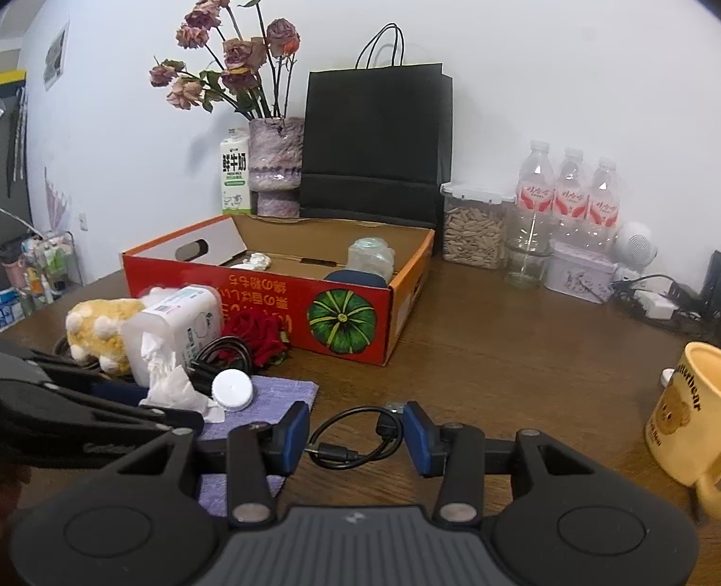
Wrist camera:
point column 264, row 241 depth (from camera): 550 mm
more distant: point column 379, row 176 or point column 248, row 420: Point column 379, row 176
point column 117, row 159 depth from viewpoint: 1028 mm
point column 647, row 357 depth from viewpoint: 309 mm
range to point column 485, row 310: 403 mm
depth to point column 541, row 167: 511 mm
d(point column 264, row 241, point column 485, row 310): 354 mm
